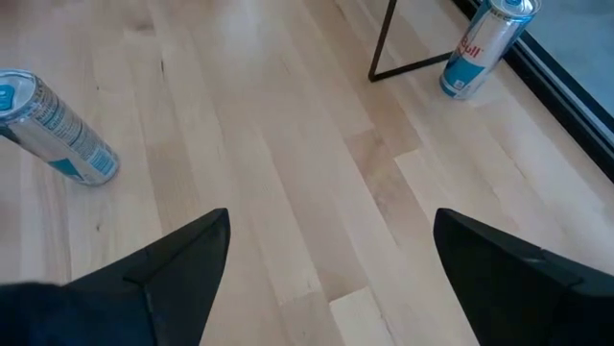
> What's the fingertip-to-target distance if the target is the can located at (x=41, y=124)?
288 mm
